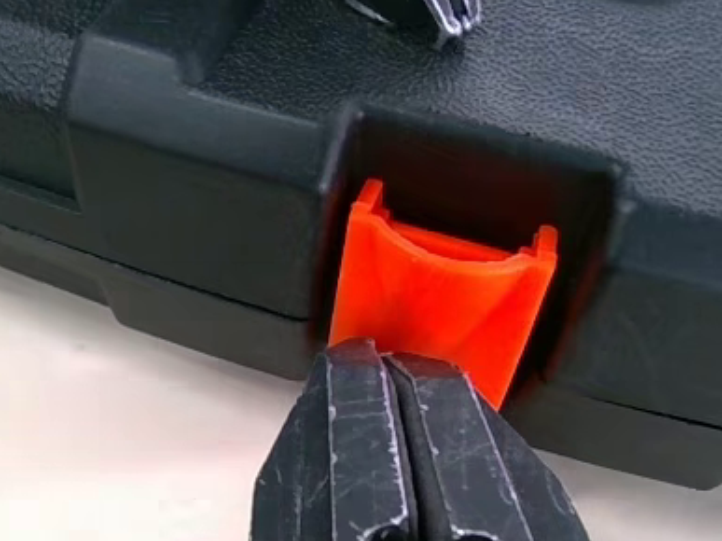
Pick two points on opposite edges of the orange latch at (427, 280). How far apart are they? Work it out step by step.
Real size ≈ 2.6 cm
Endpoints: (343, 248), (534, 322)
Size in pixels = √((534 - 343)² + (322 - 248)²) = 205 px
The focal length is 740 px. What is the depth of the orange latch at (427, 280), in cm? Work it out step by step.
Distance = focal length × real size / size in pixels = 740 × 2.6 / 205 = 9.4 cm
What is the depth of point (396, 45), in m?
0.101
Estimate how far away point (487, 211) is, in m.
0.097
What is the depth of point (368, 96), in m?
0.095
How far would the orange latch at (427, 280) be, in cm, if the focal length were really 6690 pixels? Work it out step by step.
Distance = focal length × real size / size in pixels = 6690 × 2.6 / 205 = 84.8 cm
